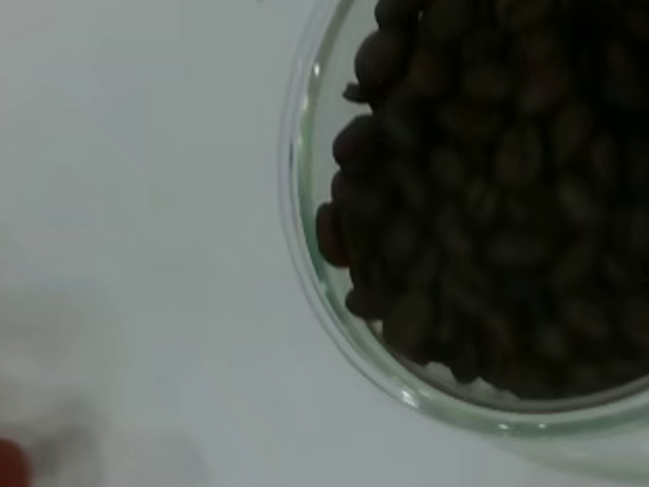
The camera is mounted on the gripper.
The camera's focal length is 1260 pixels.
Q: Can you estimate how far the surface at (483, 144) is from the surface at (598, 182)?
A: 0.020 meters
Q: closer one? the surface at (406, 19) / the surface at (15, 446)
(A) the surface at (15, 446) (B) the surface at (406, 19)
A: (B)
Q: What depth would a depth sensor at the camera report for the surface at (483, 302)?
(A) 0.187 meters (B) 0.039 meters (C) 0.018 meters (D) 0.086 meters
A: (A)
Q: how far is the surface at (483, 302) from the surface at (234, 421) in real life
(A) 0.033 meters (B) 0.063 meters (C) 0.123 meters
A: (C)
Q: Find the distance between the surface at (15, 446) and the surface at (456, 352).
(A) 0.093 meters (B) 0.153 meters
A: (B)
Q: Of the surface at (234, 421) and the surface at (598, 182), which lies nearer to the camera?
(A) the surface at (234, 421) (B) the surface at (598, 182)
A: (B)
